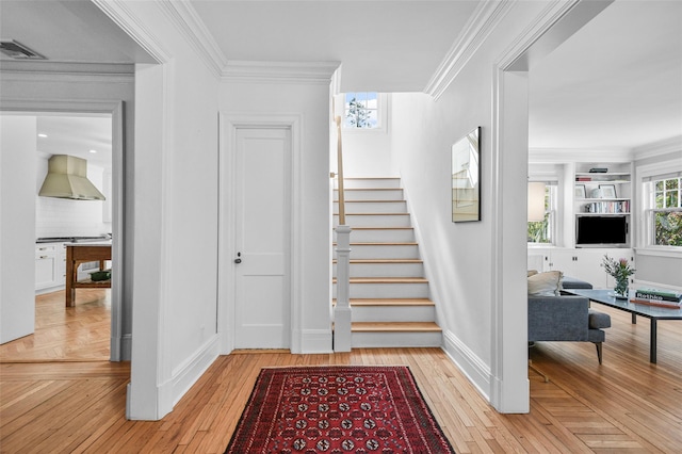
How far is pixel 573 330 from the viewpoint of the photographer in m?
3.10

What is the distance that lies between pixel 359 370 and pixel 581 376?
1.74 meters

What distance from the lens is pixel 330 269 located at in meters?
3.44

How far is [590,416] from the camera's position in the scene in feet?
7.52

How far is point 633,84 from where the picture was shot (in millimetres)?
3924

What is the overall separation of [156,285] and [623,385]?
3.37 meters

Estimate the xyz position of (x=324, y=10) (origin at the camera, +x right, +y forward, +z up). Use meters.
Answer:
(-0.11, 2.51, 1.46)

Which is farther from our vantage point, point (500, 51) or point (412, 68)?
point (412, 68)

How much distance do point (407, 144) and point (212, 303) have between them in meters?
3.48

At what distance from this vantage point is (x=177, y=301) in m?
2.50

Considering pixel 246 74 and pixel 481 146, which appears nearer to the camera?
pixel 481 146

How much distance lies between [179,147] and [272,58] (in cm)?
129

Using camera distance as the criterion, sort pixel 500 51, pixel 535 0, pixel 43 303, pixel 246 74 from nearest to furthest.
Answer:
pixel 535 0
pixel 500 51
pixel 246 74
pixel 43 303

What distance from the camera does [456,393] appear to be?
259 centimetres

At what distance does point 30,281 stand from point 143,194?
2.74 meters

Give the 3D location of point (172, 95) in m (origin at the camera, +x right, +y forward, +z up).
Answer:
(-1.08, 2.38, 0.84)

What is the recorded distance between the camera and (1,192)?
365cm

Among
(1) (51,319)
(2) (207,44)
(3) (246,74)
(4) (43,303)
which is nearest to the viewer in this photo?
(2) (207,44)

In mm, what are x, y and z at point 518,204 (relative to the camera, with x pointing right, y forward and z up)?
(1108, 2318, 143)

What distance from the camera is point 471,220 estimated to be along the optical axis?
280 cm

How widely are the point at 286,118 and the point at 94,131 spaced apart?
393cm

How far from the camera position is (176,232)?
2469 mm

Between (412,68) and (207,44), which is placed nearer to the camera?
(207,44)
